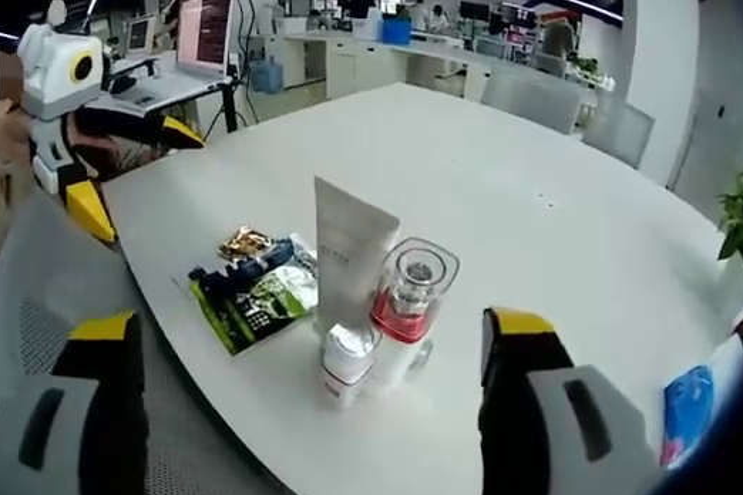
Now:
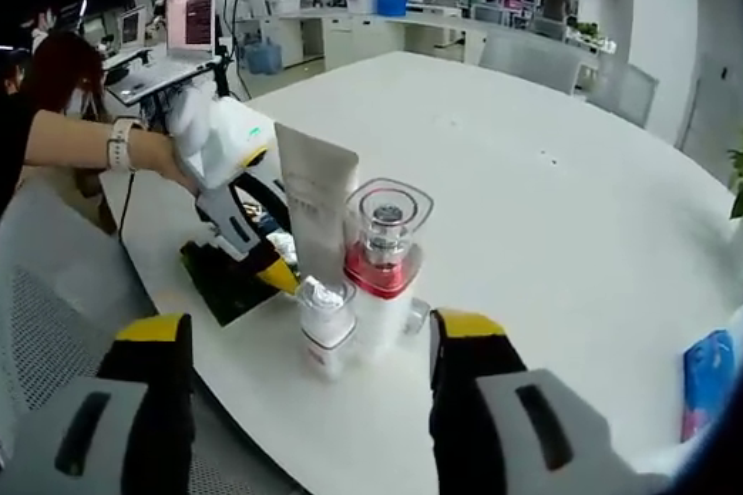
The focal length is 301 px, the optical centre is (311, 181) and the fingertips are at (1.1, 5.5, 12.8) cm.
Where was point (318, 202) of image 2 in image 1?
[349, 253]
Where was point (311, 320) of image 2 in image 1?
[335, 360]
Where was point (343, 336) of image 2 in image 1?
[362, 374]
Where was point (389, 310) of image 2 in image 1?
[406, 352]
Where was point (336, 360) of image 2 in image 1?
[351, 394]
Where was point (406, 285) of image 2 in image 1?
[424, 333]
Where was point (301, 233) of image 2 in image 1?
[327, 279]
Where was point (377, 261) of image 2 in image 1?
[403, 311]
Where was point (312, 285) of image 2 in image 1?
[342, 330]
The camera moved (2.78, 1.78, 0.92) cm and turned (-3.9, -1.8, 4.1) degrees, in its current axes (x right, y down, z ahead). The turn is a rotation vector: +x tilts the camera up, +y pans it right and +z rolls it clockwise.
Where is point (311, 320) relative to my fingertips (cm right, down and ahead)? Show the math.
In image 1: (335, 360)
Lens distortion: too large to triangulate
Depth by eye ~ 16.0 cm
Right of the camera ~ 0.0 cm
Down from the camera ~ 8.0 cm
From the fingertips = (right, down, depth) - fingertips = (0.0, 8.0, 16.0) - (1.1, 5.5, 12.8) = (-1.1, 2.5, 3.2) cm
If I closed now, would that point be between the fingertips? no
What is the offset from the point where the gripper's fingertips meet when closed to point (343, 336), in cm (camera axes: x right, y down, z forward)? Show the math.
In image 1: (362, 374)
Lens distortion: too large to triangulate
Depth by eye ~ 16.3 cm
Right of the camera ~ 1.9 cm
Down from the camera ~ 9.3 cm
From the fingertips = (right, down, depth) - fingertips = (1.9, 9.3, 16.3) - (1.1, 5.5, 12.8) = (0.8, 3.8, 3.5) cm
If I closed now, would that point be between the fingertips? no
